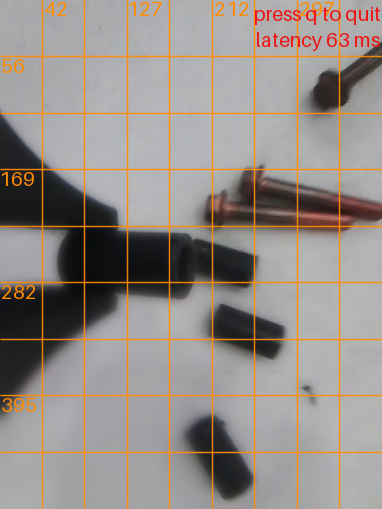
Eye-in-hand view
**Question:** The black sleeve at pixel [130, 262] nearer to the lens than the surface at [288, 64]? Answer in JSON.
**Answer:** {"answer": true}

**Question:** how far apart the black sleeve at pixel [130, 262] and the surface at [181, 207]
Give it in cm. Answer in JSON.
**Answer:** {"answer_cm": 11.9}

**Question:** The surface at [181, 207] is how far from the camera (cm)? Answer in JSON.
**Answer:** {"answer_cm": 21.6}

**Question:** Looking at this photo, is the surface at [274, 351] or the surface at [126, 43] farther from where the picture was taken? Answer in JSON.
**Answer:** {"answer": "surface at [126, 43]"}

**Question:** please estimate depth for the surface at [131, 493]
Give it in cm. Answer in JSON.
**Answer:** {"answer_cm": 20.4}

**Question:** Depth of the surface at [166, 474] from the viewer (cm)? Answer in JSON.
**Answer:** {"answer_cm": 20.4}

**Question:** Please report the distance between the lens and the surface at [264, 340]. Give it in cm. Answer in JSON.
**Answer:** {"answer_cm": 19.7}

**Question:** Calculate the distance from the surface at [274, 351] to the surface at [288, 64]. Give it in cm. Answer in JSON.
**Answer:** {"answer_cm": 15.7}

